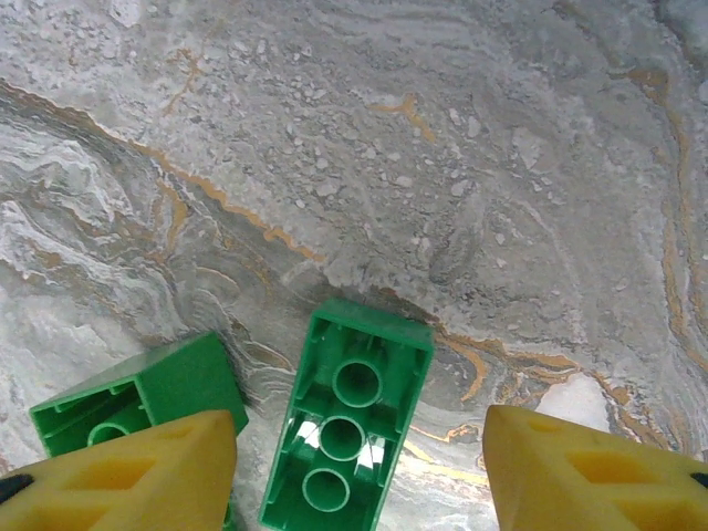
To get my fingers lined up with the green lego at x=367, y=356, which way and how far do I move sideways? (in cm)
0.2cm right
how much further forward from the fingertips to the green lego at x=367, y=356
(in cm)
approx. 2.1cm
